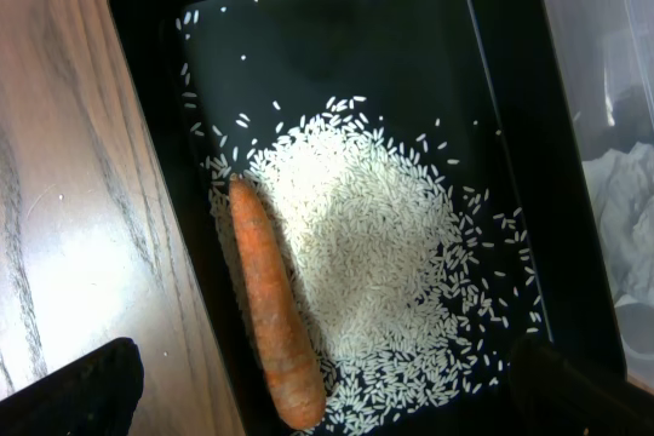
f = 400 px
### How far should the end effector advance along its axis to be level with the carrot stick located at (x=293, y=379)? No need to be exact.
0.06 m.

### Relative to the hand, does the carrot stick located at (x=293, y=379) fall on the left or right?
Left.

